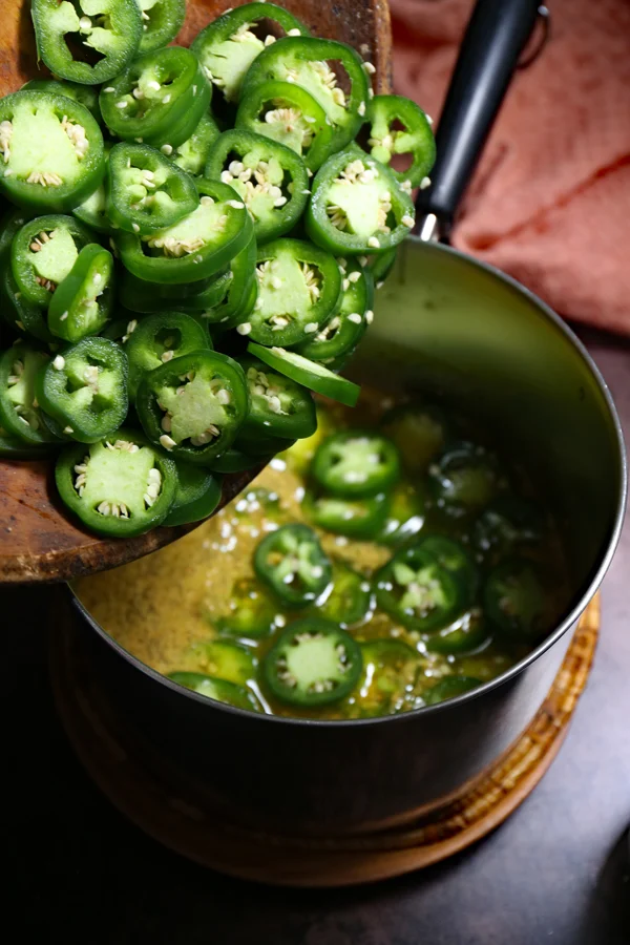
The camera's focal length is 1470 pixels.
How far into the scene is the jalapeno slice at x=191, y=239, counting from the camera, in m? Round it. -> 0.36m, roughly.
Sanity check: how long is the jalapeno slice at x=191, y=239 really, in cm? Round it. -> My estimate is 3cm.
